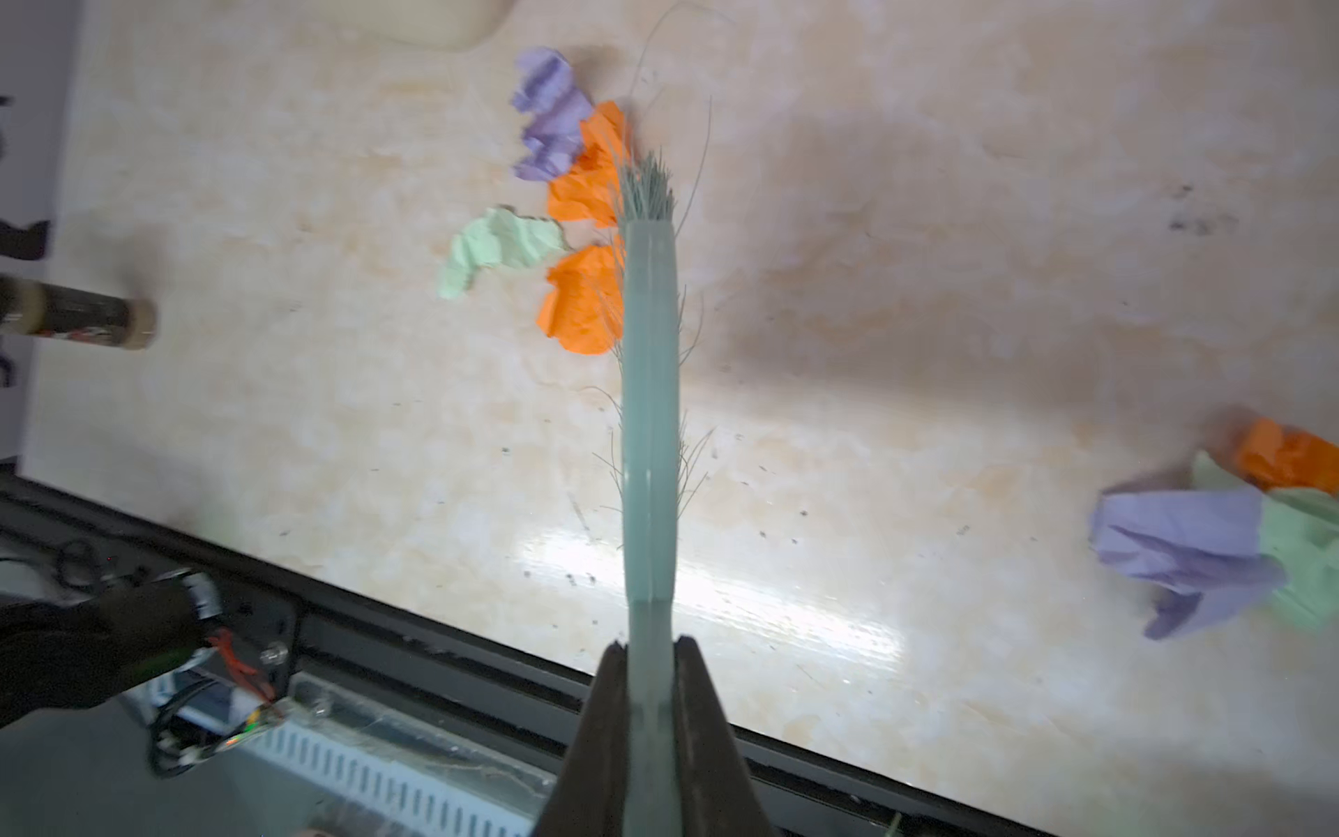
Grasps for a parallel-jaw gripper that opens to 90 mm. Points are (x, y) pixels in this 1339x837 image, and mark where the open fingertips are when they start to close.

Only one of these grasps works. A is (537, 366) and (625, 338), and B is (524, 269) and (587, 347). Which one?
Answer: B

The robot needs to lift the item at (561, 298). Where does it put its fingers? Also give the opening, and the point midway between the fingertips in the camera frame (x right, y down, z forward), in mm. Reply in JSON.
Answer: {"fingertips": [[524, 312], [612, 281]], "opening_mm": 62, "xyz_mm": [-53, -60, 302]}

